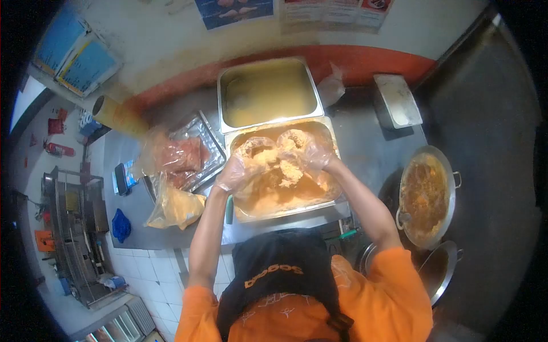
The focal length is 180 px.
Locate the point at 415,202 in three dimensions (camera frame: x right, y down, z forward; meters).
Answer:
(0.604, 0.160, 0.592)

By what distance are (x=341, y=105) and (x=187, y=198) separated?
866mm

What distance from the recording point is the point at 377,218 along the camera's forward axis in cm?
34.3

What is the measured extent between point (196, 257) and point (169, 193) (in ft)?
0.860

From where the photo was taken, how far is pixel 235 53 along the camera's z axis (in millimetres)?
540

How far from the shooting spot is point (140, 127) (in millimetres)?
590

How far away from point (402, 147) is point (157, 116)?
128.3cm

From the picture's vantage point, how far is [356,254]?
2.458ft

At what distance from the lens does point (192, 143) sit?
60.0cm

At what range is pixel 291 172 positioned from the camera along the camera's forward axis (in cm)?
41.5

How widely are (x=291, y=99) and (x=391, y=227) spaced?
528 mm

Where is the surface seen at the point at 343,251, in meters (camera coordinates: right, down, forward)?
(0.315, 0.414, 0.745)

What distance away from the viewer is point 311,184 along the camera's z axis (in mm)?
590

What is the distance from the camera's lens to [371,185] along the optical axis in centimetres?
82.1

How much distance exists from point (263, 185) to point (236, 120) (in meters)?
0.269

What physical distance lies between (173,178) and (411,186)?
0.977 meters

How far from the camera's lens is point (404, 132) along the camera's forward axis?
0.873 meters

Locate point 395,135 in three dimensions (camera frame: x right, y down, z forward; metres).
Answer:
(0.682, -0.182, 0.853)
